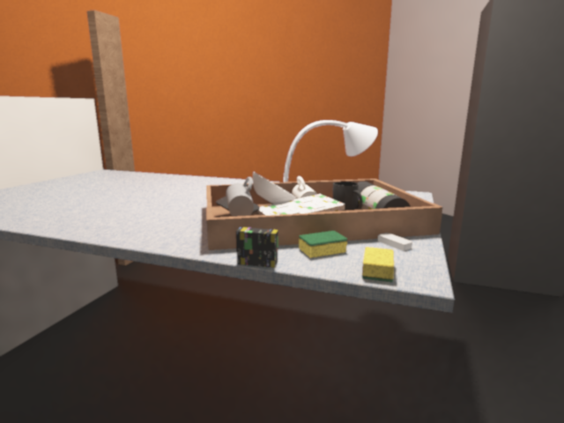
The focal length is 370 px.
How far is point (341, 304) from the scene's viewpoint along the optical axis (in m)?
1.97

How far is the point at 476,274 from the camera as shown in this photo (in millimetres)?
2166

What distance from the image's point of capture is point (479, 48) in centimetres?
207.9

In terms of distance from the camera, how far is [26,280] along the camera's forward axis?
5.347ft

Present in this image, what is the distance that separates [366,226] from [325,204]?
0.15 m

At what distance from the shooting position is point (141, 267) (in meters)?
2.41

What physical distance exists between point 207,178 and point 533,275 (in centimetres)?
186.9

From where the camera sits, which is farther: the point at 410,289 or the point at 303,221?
the point at 303,221

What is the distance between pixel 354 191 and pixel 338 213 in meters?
0.20

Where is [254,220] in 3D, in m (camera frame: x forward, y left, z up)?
(0.860, 0.065, -0.022)

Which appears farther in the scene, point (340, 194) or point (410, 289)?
point (340, 194)

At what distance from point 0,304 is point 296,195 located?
52.74 inches

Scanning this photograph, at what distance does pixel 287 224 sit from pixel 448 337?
1233mm

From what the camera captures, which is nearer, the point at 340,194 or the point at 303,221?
the point at 303,221

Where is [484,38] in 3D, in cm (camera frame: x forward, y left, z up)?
(196.9, -108.4, 92.8)

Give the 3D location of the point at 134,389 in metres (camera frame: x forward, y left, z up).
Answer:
(1.366, 0.549, -0.663)

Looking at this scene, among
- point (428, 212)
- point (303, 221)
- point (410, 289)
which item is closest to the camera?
point (410, 289)

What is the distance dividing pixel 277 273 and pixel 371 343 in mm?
1086

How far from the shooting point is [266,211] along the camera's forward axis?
102.5cm

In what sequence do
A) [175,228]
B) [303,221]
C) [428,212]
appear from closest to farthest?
[303,221], [428,212], [175,228]

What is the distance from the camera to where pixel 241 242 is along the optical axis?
76.5 cm

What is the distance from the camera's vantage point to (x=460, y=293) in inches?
82.39

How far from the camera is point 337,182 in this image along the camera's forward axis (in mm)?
1137
